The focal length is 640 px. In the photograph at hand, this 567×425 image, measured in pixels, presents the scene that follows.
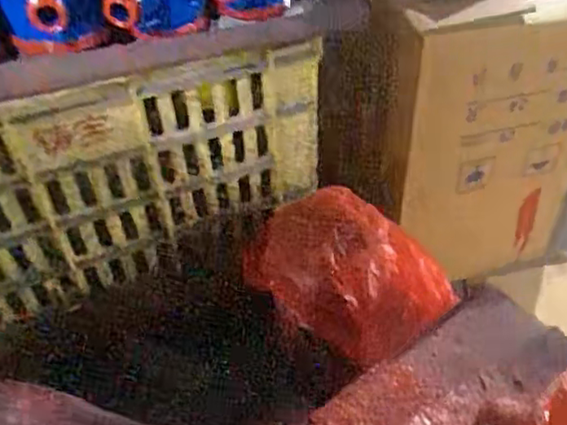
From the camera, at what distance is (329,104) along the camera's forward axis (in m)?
0.86

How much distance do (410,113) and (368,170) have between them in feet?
0.51

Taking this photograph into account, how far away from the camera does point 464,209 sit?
3.321 feet

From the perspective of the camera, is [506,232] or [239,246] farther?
[506,232]

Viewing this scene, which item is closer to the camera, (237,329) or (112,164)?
(112,164)

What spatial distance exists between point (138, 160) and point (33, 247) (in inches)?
5.59

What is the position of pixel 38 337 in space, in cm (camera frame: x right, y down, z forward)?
(-28.4, 15.3, 81.4)

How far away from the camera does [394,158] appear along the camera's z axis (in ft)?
3.07

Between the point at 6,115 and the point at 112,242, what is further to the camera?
the point at 112,242

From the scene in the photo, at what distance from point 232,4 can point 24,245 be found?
0.33 metres

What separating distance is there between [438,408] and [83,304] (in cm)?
47.4

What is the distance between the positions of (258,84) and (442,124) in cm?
28.6

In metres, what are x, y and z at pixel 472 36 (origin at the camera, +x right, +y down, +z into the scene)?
(0.227, -0.209, 0.755)

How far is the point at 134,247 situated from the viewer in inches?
30.26

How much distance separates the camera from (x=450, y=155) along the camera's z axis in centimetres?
90.0

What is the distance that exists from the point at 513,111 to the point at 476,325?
0.38 m

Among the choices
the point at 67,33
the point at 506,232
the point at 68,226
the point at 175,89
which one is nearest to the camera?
the point at 67,33

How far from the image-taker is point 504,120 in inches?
33.25

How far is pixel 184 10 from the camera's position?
60.9cm

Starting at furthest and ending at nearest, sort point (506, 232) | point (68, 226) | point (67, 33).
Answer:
point (506, 232)
point (68, 226)
point (67, 33)

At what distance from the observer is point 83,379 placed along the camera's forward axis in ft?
2.79

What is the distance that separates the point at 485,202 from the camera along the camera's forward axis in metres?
1.00

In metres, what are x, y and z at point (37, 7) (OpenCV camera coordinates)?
(-0.168, -0.142, 0.513)
